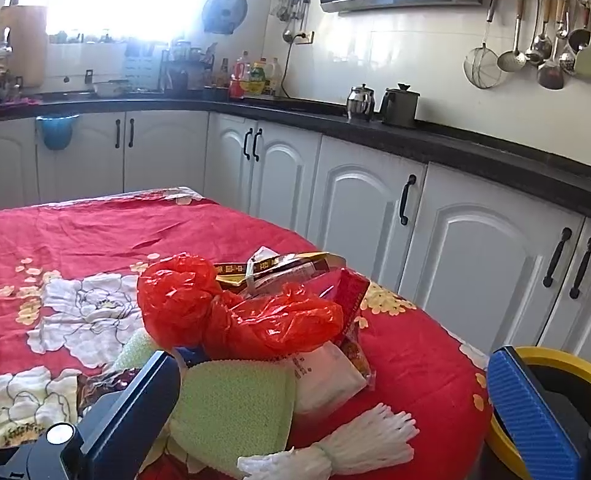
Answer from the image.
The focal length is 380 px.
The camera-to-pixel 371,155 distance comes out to 99 centimeters.
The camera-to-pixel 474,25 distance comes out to 117 centimeters.
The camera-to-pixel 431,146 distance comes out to 81 centimeters.
